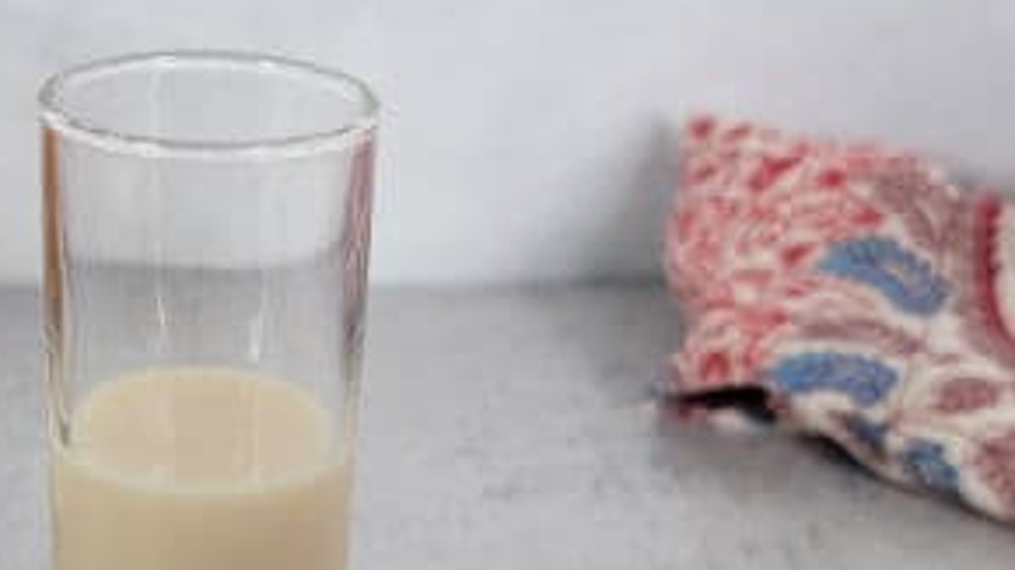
The span of the glass rim seen at (211,145) along its longest direction is 40 mm.
The glass rim seen at (211,145) lies at a distance from the shot glass seen at (201,466) of about 39 mm.
